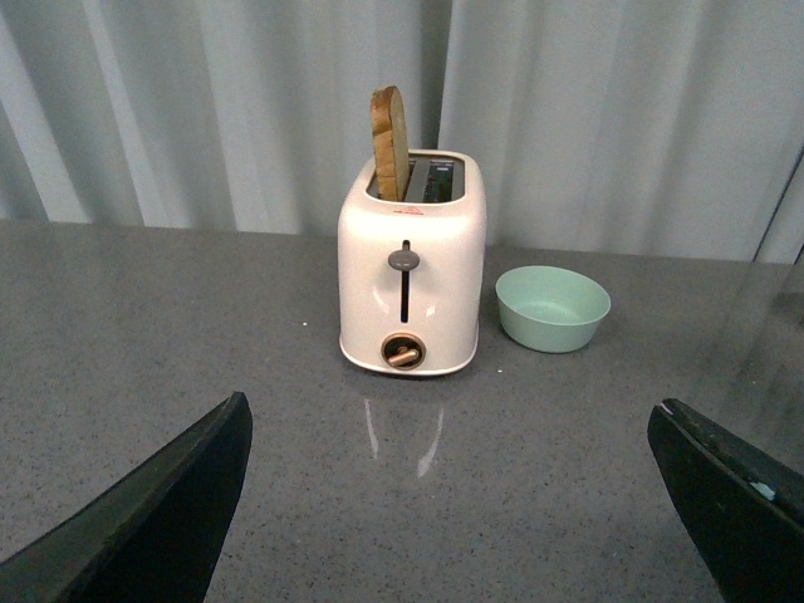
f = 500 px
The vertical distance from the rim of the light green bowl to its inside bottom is 4 cm.
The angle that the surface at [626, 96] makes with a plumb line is 2 degrees.
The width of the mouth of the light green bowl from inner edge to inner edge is 12 cm.
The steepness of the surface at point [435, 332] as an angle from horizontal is 89 degrees.
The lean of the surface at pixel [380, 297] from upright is 1 degree.
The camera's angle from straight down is 60 degrees.
